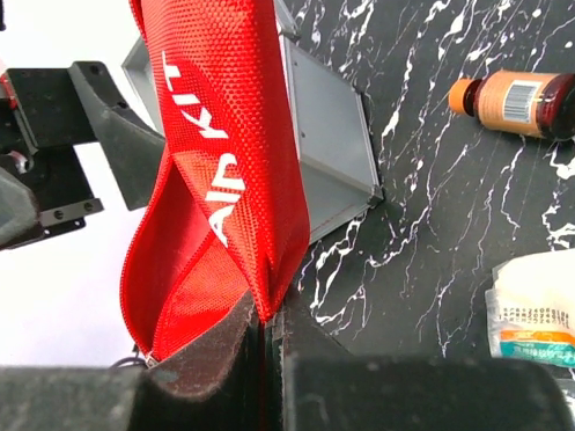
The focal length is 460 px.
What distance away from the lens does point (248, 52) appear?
100 millimetres

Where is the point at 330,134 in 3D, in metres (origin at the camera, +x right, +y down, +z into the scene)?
(0.041, -0.076, 0.439)

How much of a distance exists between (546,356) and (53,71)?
1.178 feet

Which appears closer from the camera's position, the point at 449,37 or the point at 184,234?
the point at 184,234

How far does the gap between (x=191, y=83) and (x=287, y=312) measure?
0.06 m

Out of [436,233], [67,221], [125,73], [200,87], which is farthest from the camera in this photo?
[125,73]

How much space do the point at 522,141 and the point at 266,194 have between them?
31.1 centimetres

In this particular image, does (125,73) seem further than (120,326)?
No

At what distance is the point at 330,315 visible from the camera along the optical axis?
0.46 m

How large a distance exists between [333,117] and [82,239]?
0.48 meters

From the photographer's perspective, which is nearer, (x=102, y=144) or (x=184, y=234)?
(x=184, y=234)

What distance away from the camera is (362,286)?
0.44 m

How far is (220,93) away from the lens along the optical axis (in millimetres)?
106

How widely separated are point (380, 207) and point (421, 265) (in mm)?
82

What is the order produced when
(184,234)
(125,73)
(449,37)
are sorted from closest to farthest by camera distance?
1. (184,234)
2. (449,37)
3. (125,73)

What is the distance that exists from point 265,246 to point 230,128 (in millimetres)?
30

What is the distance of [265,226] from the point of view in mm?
113

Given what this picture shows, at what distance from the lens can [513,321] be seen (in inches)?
11.60

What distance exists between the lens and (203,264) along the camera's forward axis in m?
0.18

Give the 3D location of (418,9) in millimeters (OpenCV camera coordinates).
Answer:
(141, -221, 497)

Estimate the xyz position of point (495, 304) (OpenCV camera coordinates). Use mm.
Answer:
(143, 61, 306)

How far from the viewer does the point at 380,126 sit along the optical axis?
0.49 m

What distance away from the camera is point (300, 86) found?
1.456 feet
